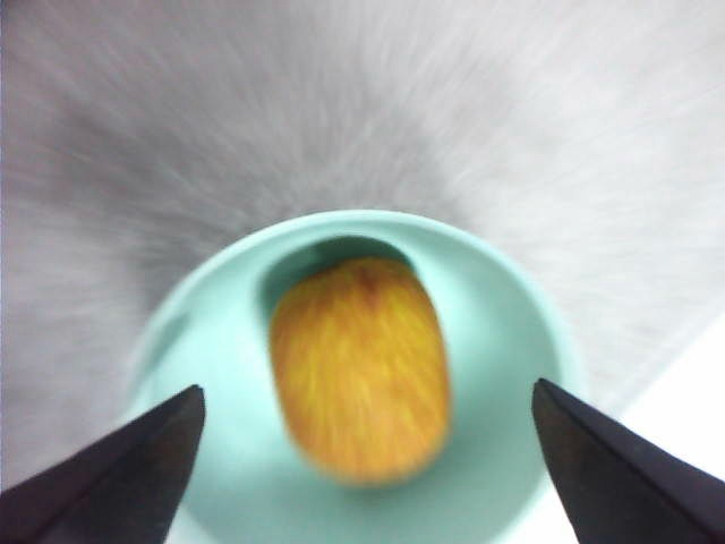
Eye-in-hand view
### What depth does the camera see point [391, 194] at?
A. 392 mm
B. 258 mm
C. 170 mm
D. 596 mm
C

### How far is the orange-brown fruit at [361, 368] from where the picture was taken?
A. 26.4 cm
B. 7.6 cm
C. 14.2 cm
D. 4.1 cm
C

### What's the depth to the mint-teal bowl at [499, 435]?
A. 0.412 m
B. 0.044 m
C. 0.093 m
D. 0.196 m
D

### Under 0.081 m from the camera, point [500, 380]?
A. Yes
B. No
B

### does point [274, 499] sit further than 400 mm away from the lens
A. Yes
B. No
B

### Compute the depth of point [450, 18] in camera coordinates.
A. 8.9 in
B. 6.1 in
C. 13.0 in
B

